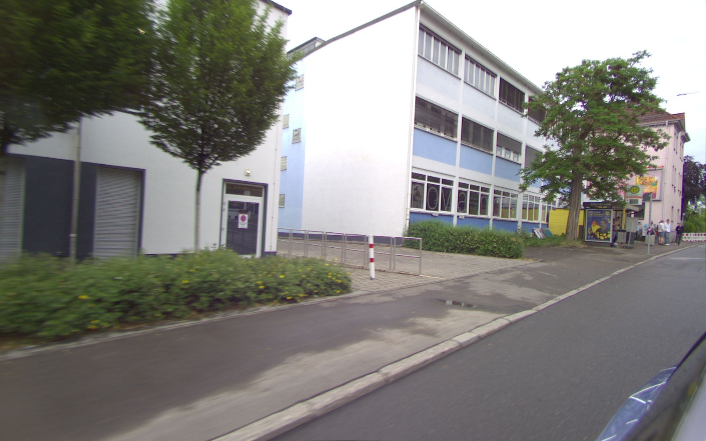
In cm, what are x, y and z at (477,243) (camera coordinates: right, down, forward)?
(498, 100, 1404)

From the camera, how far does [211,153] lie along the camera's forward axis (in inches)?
289

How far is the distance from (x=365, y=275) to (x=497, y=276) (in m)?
3.19

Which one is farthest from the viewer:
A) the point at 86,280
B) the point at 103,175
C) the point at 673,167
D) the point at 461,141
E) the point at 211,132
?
the point at 673,167

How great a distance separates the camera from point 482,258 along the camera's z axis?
1228 cm

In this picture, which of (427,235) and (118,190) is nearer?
(118,190)

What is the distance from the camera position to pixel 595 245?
62.6 feet

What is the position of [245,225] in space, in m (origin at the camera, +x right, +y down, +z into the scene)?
(-3.61, 0.32, 12.81)

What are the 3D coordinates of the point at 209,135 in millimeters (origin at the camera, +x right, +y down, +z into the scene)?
(-2917, -1639, 7643)

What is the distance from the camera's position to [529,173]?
68.8 ft

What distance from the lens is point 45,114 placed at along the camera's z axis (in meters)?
5.25

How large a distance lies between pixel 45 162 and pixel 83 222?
162 cm

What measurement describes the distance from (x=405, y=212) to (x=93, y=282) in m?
13.6

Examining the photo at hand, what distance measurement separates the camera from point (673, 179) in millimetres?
32427

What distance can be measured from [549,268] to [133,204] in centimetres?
1217

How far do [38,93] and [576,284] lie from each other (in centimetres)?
1057

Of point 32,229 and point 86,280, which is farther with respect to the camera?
point 32,229

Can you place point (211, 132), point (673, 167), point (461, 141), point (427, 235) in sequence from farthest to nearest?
point (673, 167)
point (461, 141)
point (427, 235)
point (211, 132)

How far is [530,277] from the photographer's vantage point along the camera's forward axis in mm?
8960

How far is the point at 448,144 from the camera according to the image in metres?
18.8

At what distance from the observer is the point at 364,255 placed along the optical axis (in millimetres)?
13194

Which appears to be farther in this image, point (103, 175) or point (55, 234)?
point (103, 175)

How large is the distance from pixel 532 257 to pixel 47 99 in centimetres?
1351
